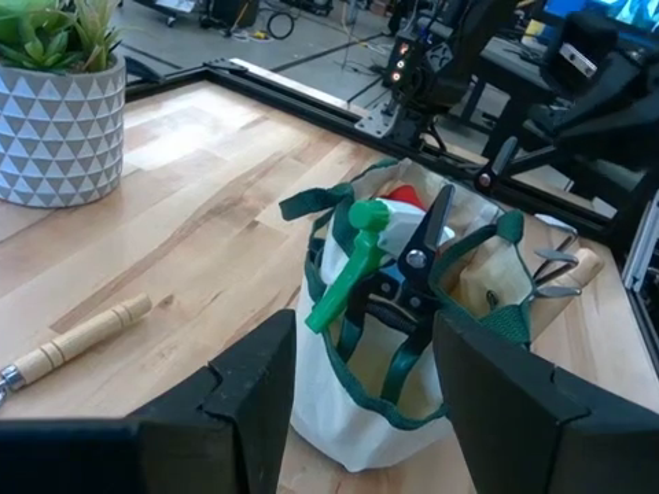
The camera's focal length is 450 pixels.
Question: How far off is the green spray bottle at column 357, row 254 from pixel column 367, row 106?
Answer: I'd say 68.3 centimetres.

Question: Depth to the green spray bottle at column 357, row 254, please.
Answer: The depth is 22.2 centimetres.

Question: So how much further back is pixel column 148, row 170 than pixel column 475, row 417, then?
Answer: About 41.6 centimetres.

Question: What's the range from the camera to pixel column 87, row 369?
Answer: Looks like 28.7 centimetres.

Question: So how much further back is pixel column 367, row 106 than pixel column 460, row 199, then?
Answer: Pixel column 367, row 106 is 51.4 centimetres farther back.

